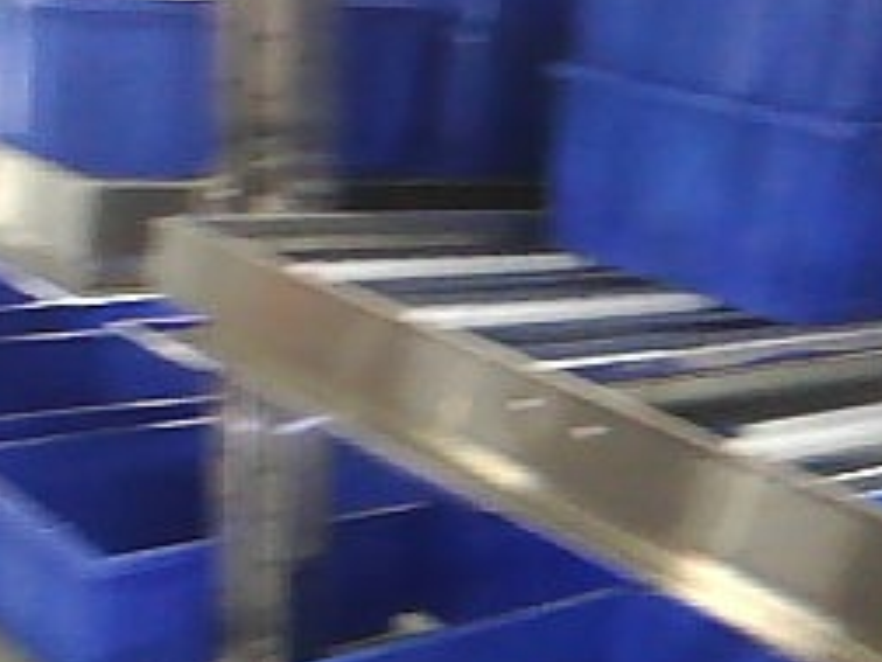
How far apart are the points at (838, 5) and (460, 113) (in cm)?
55.5
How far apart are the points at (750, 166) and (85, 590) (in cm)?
83.1
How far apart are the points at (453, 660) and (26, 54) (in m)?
0.70
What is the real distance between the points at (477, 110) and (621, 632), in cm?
57.3
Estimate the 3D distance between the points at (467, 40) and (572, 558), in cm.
62.0
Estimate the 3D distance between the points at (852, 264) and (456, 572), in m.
0.76
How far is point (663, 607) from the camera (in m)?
1.79
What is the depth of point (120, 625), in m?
1.80
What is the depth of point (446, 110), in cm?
185.3
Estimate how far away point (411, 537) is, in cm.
196.9
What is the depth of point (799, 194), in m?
1.43
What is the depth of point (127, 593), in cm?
177.1
